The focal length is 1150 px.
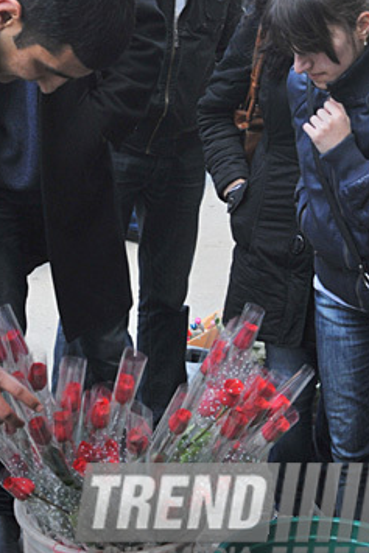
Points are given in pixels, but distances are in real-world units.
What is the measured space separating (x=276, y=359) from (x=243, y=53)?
35.3 inches

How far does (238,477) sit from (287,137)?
1.07 metres

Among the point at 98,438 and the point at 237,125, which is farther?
the point at 237,125

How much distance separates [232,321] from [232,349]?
0.72ft

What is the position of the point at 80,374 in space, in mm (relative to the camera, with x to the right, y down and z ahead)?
(-238, 224, 2613)

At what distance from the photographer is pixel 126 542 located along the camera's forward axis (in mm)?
2402

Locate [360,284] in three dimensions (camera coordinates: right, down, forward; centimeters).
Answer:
(40, 2, 267)

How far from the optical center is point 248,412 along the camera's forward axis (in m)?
2.47

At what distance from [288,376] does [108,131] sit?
865 mm

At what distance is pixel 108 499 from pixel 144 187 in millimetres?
1504

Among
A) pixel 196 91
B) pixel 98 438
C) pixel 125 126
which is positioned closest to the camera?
pixel 98 438

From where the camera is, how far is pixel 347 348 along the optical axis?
284cm

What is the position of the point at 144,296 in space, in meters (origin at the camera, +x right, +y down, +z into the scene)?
(-0.13, 0.07, 3.80)

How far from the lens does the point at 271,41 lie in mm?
2925

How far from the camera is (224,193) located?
336cm

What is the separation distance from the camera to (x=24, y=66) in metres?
1.97

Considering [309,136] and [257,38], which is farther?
[257,38]

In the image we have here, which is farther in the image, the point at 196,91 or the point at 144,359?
the point at 196,91

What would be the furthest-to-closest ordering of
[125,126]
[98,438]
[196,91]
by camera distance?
[196,91] > [125,126] > [98,438]

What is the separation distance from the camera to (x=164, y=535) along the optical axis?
2443 millimetres

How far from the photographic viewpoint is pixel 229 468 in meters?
2.49

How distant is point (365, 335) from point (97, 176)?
780 mm

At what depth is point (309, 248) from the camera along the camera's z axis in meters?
3.08
